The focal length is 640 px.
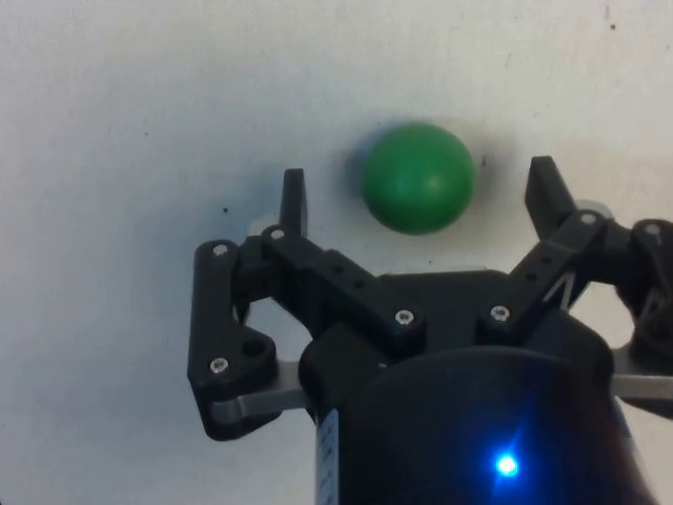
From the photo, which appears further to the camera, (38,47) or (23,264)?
(23,264)

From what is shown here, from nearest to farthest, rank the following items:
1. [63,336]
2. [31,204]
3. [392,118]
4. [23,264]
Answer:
[392,118] → [31,204] → [23,264] → [63,336]

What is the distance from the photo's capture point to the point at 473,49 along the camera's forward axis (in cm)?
23.9

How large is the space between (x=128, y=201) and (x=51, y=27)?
0.075m

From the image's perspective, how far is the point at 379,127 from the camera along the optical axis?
258 mm

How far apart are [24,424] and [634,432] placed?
35.7 centimetres

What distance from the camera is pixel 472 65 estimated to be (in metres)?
0.242

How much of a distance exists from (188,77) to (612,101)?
164mm

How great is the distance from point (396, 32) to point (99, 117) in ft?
0.397

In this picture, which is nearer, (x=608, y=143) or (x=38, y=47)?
(x=38, y=47)

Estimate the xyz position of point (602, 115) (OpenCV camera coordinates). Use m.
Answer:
(0.104, -0.059, 0.255)

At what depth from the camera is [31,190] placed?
0.909 ft

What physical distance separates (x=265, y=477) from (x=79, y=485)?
120 mm

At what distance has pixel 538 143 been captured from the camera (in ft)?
0.861

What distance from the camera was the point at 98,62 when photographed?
242 mm

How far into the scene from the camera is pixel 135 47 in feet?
0.782

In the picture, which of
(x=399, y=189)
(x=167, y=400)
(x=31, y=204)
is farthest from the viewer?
(x=167, y=400)

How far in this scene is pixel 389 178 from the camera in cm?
23.3

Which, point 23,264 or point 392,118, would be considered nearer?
point 392,118

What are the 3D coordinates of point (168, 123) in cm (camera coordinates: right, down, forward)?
(-6.8, -5.6, 25.7)

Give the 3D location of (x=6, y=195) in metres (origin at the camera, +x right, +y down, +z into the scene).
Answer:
(-0.143, -0.030, 0.278)

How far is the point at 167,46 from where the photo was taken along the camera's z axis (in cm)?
23.8

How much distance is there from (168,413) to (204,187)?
0.515 ft
